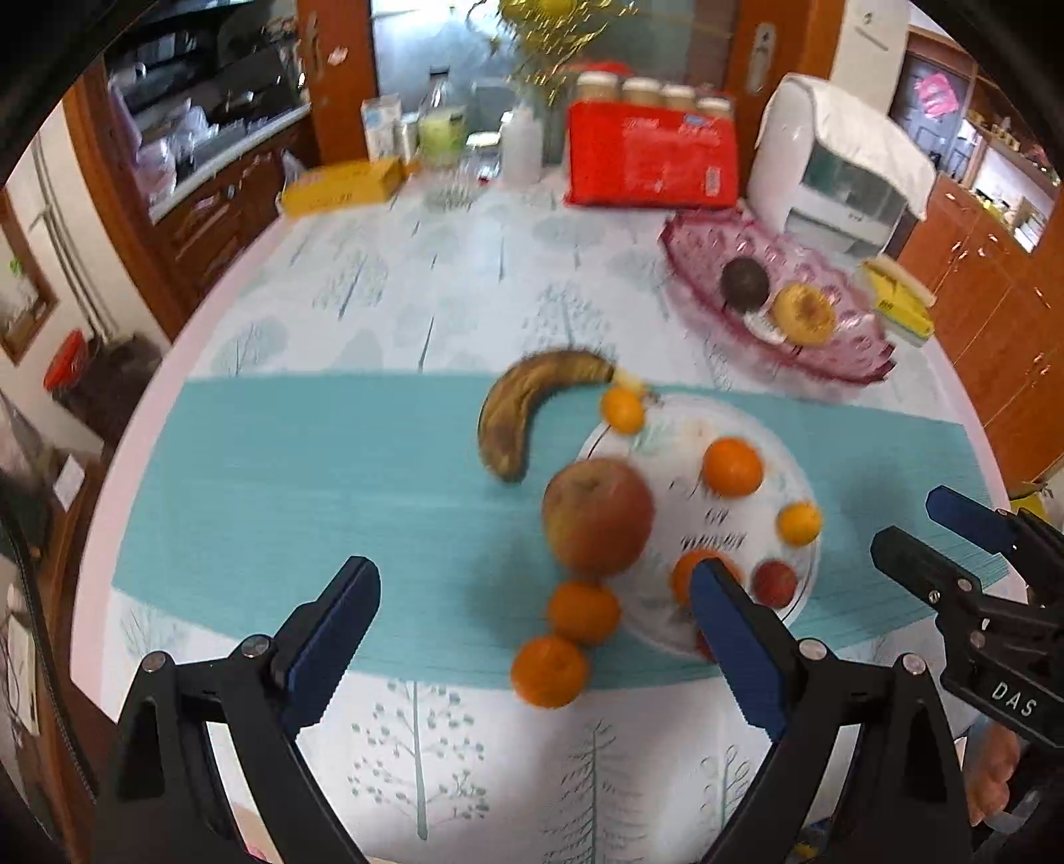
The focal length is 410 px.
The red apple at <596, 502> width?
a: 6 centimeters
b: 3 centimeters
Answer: a: 6 centimeters
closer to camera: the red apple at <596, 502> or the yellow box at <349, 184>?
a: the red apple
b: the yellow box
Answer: a: the red apple
